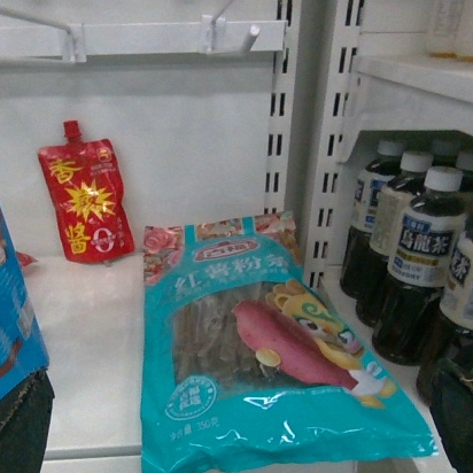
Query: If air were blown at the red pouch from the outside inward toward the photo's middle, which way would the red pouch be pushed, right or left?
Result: right
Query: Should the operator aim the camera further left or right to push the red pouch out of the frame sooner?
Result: right
